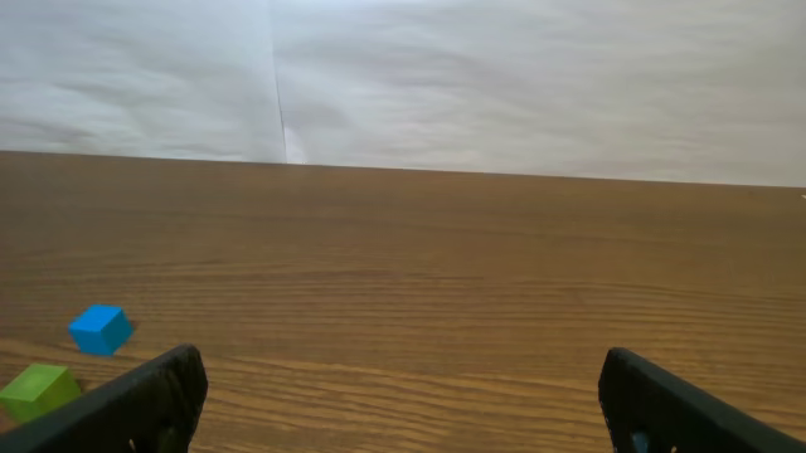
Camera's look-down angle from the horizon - 31 deg
